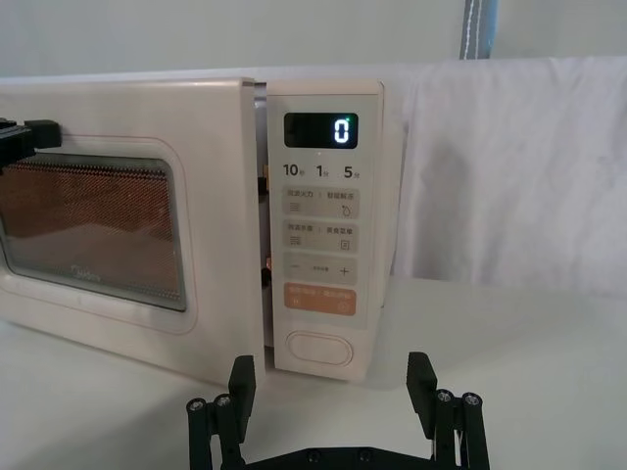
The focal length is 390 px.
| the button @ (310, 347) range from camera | 33.1 cm |
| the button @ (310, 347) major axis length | 5.7 cm |
